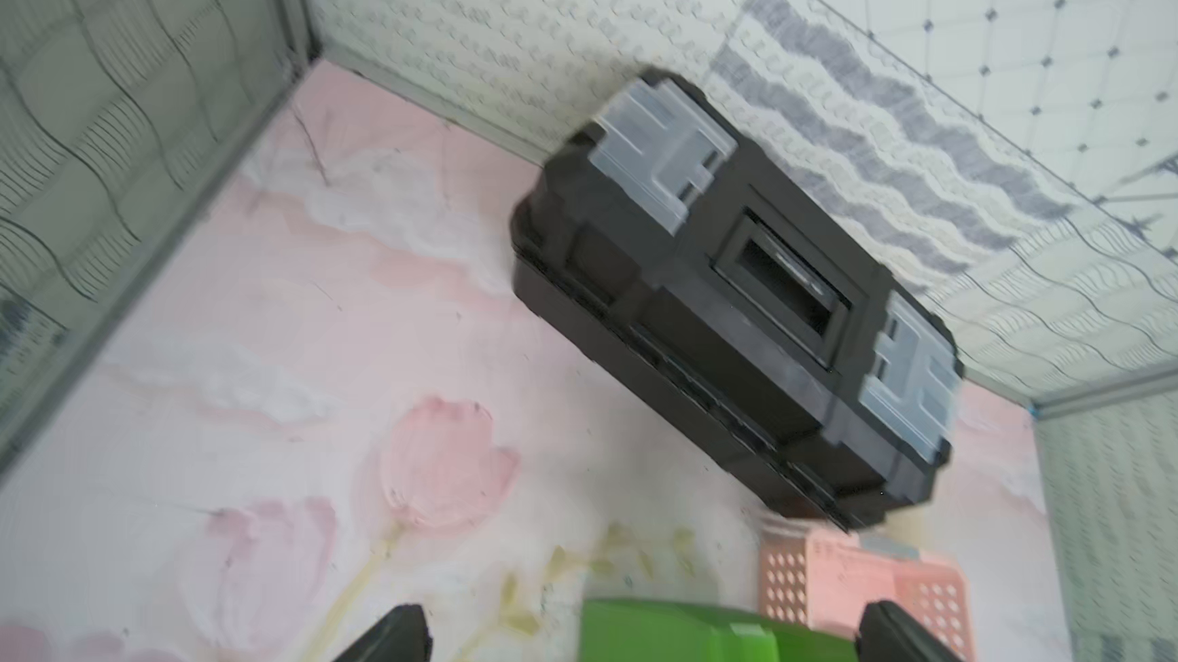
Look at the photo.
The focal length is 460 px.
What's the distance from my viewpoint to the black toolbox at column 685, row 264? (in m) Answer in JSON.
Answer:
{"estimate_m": 0.346}
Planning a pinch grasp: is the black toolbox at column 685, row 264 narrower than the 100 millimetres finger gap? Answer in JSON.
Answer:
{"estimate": false}
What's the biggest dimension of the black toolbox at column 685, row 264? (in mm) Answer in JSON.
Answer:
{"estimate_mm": 394}
